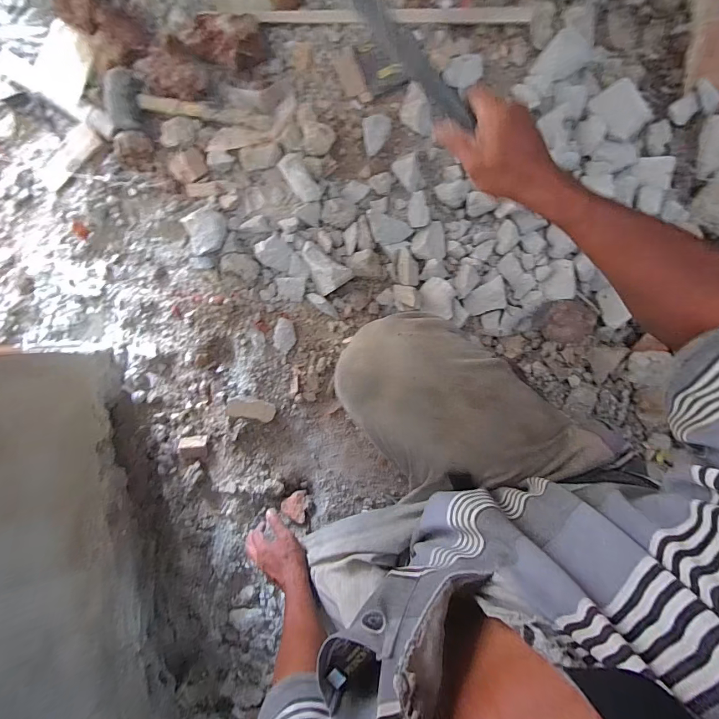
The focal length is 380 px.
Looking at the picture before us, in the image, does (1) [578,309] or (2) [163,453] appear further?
(2) [163,453]

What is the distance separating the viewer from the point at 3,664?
53.4 centimetres

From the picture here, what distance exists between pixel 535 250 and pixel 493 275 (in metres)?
0.082

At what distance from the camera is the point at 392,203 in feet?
2.392

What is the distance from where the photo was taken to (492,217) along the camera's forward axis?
2.281 feet

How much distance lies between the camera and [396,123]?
2.318ft

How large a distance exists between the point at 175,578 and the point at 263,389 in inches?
19.94

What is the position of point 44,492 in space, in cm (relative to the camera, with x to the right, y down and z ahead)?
(-50.7, 21.4, 61.5)

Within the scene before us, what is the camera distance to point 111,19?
0.706 metres

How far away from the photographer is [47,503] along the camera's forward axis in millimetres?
618

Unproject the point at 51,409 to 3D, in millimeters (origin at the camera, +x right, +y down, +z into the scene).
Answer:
(-511, 82, 635)

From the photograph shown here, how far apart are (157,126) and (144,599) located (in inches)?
37.11

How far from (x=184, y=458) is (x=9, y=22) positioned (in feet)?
3.019

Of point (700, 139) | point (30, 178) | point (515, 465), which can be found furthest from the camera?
point (30, 178)

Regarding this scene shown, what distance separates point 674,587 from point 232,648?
0.945 m

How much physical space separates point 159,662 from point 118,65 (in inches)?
46.39

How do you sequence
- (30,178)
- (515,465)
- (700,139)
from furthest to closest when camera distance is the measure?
1. (30,178)
2. (700,139)
3. (515,465)

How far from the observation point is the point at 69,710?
0.614 metres

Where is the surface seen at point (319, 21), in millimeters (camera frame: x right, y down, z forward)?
(-72, -617, 698)

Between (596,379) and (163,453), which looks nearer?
(596,379)

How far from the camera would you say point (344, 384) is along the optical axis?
0.388m

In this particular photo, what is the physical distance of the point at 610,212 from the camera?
345 millimetres

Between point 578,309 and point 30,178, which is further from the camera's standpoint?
point 30,178
